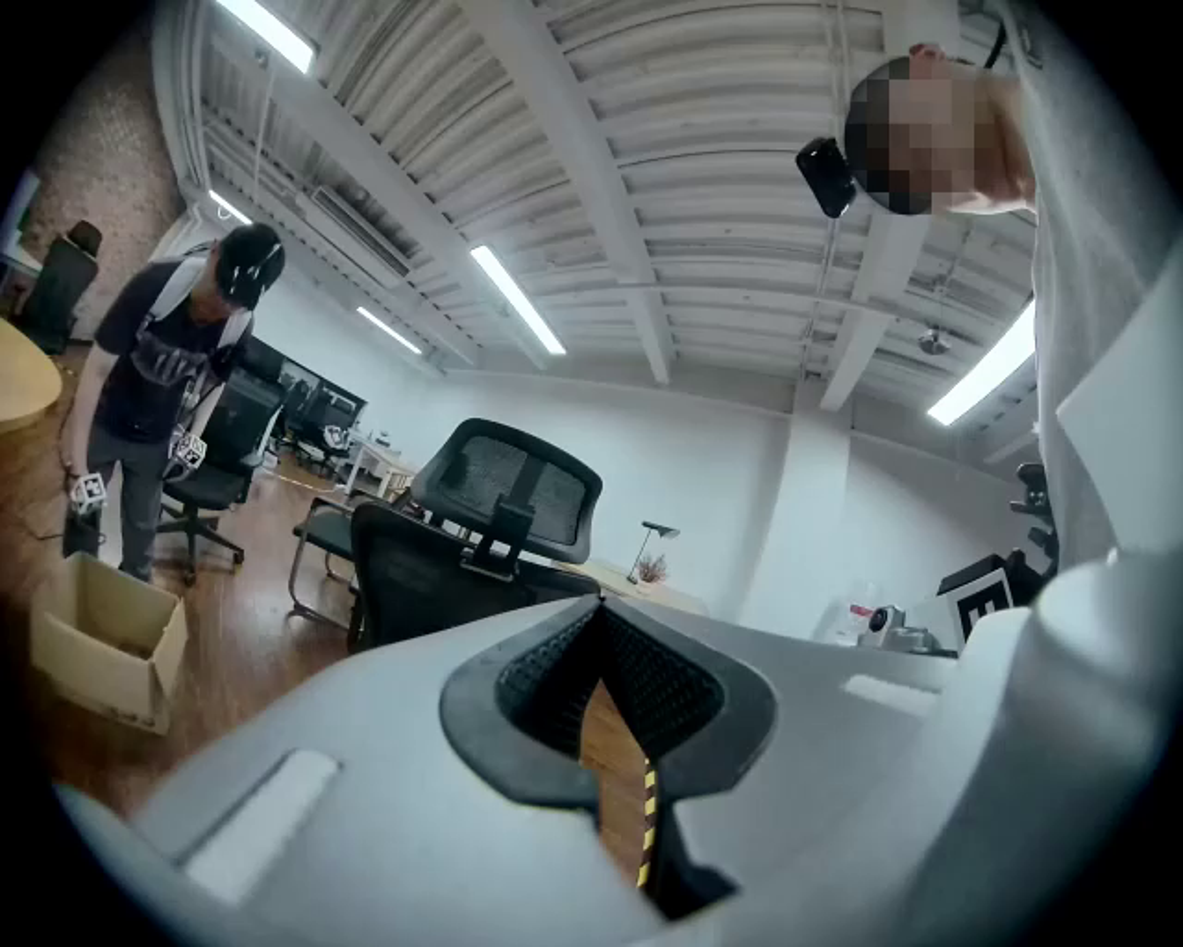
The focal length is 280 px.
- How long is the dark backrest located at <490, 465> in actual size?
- ~30.0 cm
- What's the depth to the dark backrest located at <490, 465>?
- ~44.5 cm
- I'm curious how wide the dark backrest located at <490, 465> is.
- ~17.0 cm
